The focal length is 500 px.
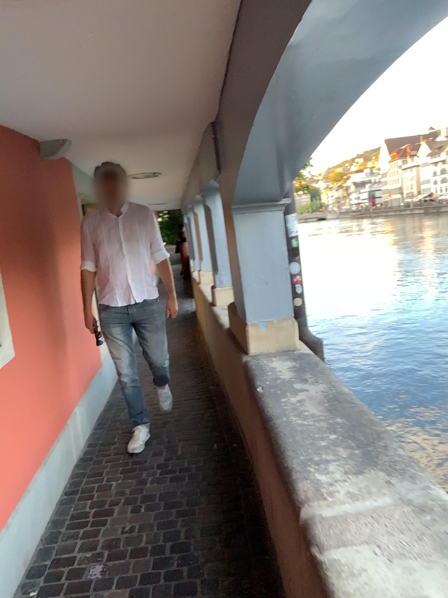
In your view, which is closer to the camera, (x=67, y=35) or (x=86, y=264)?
(x=67, y=35)

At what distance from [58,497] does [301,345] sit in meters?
1.63

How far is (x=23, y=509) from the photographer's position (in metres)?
2.34

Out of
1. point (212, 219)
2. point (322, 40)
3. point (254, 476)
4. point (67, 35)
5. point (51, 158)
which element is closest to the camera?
point (322, 40)

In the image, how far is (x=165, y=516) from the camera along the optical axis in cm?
253

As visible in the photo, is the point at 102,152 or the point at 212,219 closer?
the point at 102,152

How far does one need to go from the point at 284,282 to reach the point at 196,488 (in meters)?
1.27

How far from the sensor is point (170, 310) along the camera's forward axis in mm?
3621

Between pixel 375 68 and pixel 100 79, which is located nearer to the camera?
pixel 375 68

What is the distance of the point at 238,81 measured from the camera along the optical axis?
5.41 ft

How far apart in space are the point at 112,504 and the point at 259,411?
115 centimetres

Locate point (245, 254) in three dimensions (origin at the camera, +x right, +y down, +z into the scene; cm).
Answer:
(13, -22, 292)

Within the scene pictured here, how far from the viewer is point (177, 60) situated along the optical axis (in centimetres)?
175

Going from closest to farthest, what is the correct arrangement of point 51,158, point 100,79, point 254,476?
point 100,79, point 254,476, point 51,158

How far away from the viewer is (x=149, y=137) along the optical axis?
10.7ft

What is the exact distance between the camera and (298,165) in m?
2.06

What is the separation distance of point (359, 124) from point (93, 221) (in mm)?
2306

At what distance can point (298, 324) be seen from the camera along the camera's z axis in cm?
308

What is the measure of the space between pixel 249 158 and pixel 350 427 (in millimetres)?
1101

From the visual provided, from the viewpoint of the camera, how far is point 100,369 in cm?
453

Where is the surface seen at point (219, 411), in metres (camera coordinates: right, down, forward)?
(-0.03, 0.93, 3.91)

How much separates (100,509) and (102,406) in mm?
1616

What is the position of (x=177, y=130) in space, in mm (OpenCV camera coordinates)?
(-287, -1015, 3123)
